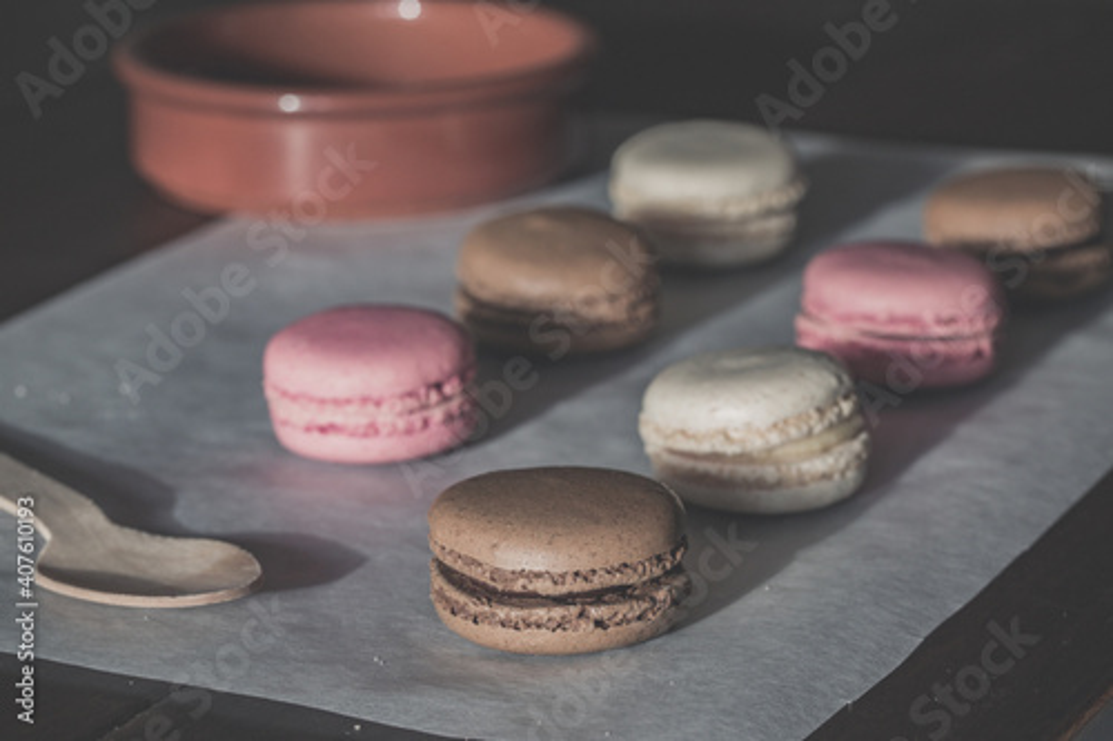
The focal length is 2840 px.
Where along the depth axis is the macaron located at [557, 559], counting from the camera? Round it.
50 centimeters
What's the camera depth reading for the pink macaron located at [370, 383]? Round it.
58 centimeters
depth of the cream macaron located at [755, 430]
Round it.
56 centimeters
